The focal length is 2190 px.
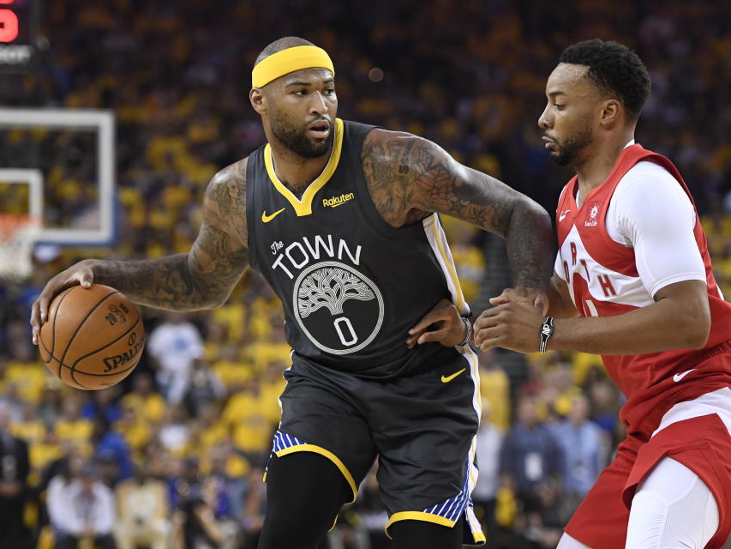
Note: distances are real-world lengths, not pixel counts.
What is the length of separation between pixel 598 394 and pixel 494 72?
14.4 metres

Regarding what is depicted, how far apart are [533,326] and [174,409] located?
47.5ft

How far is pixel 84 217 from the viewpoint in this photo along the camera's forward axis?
20625 mm

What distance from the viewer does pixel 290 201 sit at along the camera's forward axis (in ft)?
28.2

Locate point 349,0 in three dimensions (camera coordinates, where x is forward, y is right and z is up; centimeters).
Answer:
(3713, -28, 465)

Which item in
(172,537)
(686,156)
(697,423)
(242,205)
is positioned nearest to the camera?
(697,423)

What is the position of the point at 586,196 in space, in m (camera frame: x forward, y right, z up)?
(7.78, 0.79, 0.28)

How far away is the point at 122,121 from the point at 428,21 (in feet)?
25.5

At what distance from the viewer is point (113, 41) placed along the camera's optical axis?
3340 cm

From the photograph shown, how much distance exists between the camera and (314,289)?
335 inches

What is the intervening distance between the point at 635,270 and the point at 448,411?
143 centimetres

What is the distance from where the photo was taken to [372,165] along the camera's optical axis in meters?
8.44

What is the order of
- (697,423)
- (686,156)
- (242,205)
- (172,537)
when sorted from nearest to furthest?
(697,423) → (242,205) → (172,537) → (686,156)

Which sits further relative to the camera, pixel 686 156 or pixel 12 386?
pixel 686 156

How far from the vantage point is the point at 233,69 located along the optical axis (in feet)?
112

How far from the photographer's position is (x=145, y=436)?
71.2 feet

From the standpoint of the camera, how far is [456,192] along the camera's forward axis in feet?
26.9

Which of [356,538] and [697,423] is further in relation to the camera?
[356,538]

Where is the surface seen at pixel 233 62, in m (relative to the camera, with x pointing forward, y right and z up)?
(34.39, -2.07, 3.33)

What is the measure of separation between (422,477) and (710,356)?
1365 mm

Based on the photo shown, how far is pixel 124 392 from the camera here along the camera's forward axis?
77.5 ft

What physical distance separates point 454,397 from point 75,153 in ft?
43.2

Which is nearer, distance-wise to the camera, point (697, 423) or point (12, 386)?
point (697, 423)
